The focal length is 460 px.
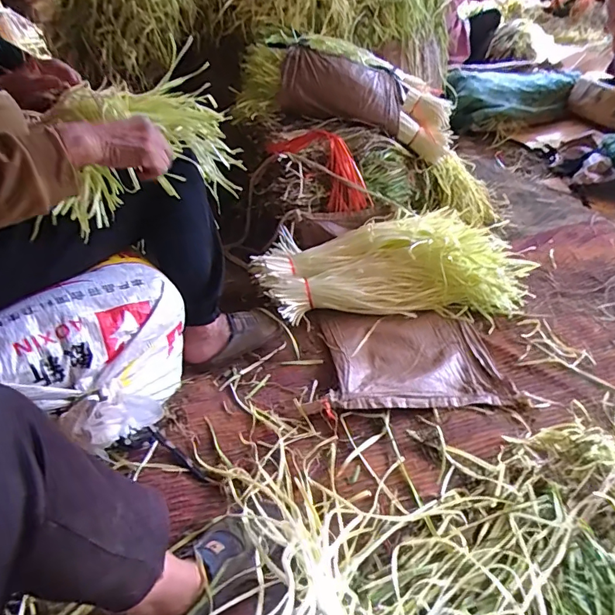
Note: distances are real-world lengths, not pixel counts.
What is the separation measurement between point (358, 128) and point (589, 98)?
1.454 m

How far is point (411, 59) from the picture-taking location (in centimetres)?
168.4

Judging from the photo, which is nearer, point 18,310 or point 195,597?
point 195,597

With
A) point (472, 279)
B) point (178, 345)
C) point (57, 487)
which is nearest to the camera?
point (57, 487)

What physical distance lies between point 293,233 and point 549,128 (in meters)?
1.565

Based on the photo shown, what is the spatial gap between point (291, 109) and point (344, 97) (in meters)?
0.153

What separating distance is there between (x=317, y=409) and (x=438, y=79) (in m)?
1.492

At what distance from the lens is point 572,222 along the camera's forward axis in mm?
1370

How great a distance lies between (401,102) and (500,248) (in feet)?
1.691

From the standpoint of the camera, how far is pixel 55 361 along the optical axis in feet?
2.219

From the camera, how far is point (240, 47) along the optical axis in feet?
5.026

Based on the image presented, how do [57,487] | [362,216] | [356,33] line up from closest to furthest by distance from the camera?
[57,487] → [362,216] → [356,33]

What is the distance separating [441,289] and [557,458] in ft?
1.403

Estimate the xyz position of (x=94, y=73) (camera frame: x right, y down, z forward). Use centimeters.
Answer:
(-69.3, -76.4, 150.6)

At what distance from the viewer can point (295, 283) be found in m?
1.050

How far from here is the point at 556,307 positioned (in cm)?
107.3

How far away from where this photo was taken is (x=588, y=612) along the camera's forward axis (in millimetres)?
501

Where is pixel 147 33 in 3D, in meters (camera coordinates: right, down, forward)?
(-0.478, -0.818, 1.375)

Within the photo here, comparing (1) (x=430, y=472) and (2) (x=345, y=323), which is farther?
(2) (x=345, y=323)

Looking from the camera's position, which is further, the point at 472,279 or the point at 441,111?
the point at 441,111

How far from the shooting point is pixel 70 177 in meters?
0.593

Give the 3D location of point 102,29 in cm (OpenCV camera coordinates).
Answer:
(-57.5, -78.1, 129.6)

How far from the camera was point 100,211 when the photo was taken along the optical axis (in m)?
0.750
